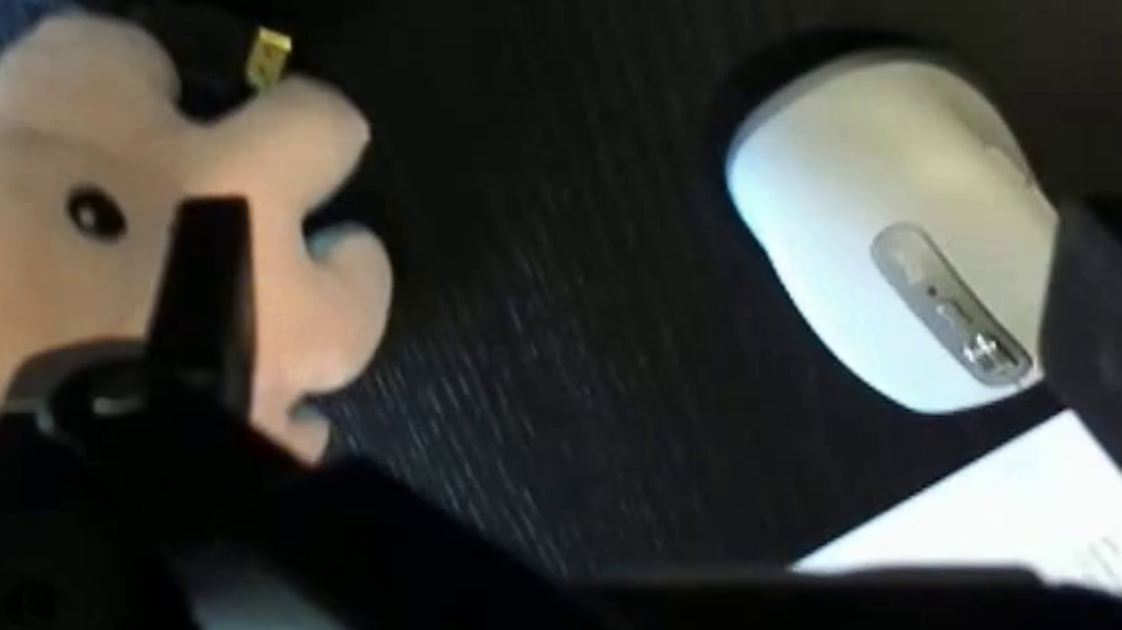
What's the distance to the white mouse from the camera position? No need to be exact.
Around 13 inches

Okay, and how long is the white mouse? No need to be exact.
Around 3 inches

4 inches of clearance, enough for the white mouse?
Yes

